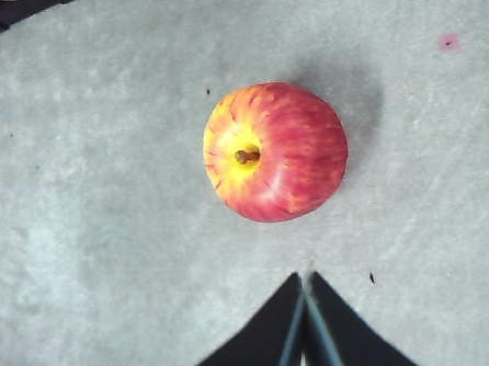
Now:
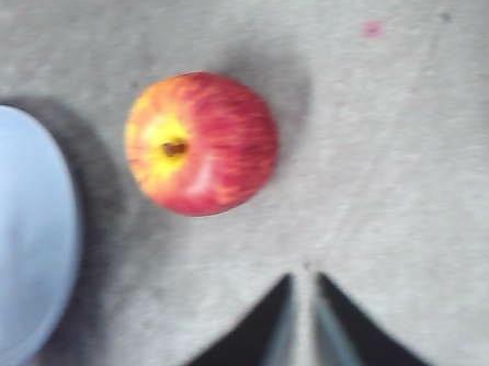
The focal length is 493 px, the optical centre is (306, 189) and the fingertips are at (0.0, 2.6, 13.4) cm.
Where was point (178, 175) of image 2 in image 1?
[250, 183]
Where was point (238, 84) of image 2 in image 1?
[310, 94]
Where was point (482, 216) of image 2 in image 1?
out of view
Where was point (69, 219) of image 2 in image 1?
[143, 217]
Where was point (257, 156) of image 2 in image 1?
[327, 166]
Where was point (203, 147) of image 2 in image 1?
[275, 156]
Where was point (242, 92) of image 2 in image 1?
[315, 103]
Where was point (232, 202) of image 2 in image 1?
[301, 210]
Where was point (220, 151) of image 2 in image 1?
[291, 161]
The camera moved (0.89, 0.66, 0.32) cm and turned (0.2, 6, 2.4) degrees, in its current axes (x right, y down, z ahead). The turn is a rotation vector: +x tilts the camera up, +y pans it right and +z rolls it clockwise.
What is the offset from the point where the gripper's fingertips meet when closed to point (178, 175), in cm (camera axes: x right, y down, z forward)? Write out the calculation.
Same point in image 1: (250, 183)
Lens distortion: small
With the camera's turn undone = (250, 183) rotated by (-0.2, -6, -2.4) degrees = (197, 188)
Parallax in x = 197 - 178 = 19 px
Pixels from centre = 197 - 306 = -109 px
Depth = (focal length * move right - pixels from centre * move ahead) / parallax = (493 * 0.89 - (-109) * 0.32) / 19 = (438.77 - (-34.88)) / 19 = 473.65 / 19 = 24.9 cm
Right of the camera = (x - centre x) * depth / focal length = (178 - 306) * 24.9 / 493 = -6.5 cm
Down from the camera = (y - centre y) * depth / focal length = (175 - 189) * 24.9 / 493 = -0.7 cm
Offset = (right, down, depth) - fingertips = (-6.5, -0.7, 24.9) - (0.0, 2.6, 13.4) = (-6.5, -3.3, 11.5) cm
Between the fingers? no
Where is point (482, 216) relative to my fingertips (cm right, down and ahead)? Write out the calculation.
Same point in image 1: out of view, so can't triangulate
Depth by eye ~ 24.7 cm
Right of the camera = (x - centre x) * depth / focal length = (482 - 306) * 24.7 / 493 = 8.8 cm
Down from the camera = (y - centre y) * depth / focal length = (216 - 189) * 24.7 / 493 = 1.4 cm
Offset = (right, down, depth) - fingertips = (8.8, 1.4, 24.7) - (0.0, 2.6, 13.4) = (8.8, -1.2, 11.3) cm
Between the fingers? no
